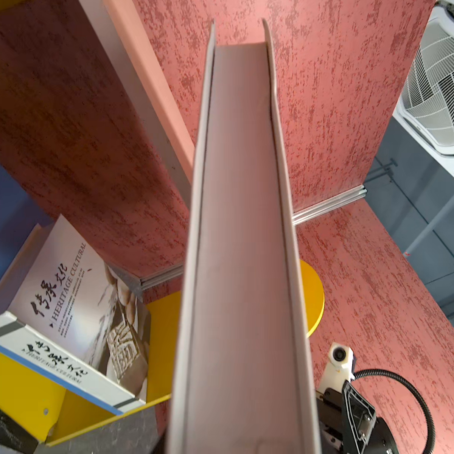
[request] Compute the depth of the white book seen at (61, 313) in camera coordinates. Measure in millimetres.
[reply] 322 millimetres
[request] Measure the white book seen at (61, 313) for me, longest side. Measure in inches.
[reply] 10 inches
